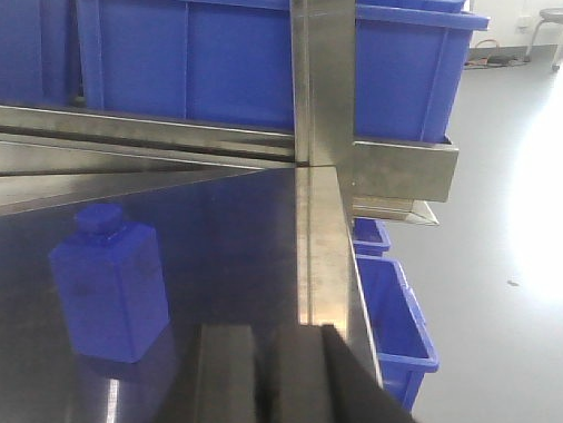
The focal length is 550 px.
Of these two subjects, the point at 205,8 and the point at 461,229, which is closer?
the point at 205,8

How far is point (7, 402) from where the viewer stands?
0.290 m

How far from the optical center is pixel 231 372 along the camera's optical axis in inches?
3.74

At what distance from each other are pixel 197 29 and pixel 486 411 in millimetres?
1024

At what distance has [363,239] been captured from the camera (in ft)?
4.177

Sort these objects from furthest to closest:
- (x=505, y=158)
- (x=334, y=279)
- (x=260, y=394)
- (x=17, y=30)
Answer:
(x=505, y=158), (x=17, y=30), (x=334, y=279), (x=260, y=394)

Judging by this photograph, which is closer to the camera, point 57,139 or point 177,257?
point 177,257

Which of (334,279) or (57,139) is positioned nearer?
(334,279)

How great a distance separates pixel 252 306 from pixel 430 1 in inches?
16.09

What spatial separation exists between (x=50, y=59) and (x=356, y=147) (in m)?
0.396

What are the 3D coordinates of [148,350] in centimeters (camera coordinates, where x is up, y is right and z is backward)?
(-8.3, -7.9, -32.4)

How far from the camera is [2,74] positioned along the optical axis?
68.2cm

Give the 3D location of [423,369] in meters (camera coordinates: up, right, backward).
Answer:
(-0.250, 0.225, -0.879)

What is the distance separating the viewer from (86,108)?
664mm

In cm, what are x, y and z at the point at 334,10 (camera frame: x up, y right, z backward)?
(19.3, 5.0, -52.9)

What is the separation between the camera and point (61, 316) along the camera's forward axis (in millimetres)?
360

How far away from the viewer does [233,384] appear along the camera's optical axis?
92 mm

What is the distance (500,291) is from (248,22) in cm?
127.8

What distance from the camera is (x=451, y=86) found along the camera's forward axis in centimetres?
62.8

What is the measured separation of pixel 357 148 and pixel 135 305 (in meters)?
0.391

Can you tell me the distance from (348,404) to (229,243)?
1.201 feet

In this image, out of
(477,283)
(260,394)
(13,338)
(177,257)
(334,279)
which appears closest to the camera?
(260,394)

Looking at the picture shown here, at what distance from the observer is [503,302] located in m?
1.561
